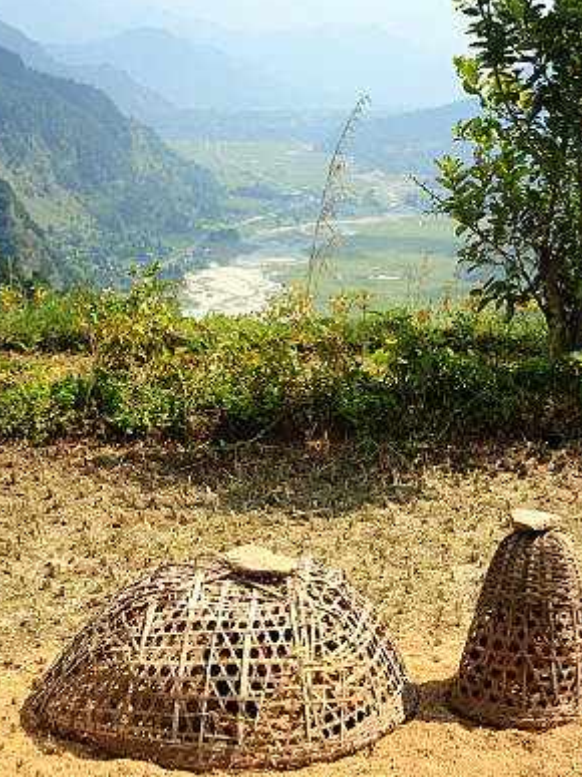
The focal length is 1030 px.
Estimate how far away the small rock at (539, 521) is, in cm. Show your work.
Edge pixels: (508, 517), (561, 524)
Real size ≈ 17.8 cm
Size in pixels = √((561 − 508)² + (524 − 517)²) = 53 px
Depth = focal length × real size / size in pixels = 1030 × 17.8 / 53 = 345.9 cm
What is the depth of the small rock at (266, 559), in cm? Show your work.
Edge pixels: (225, 552), (295, 572)
Real size ≈ 24.1 cm
Size in pixels = √((295 − 225)² + (572 − 552)²) = 73 px
Depth = focal length × real size / size in pixels = 1030 × 24.1 / 73 = 340.0 cm
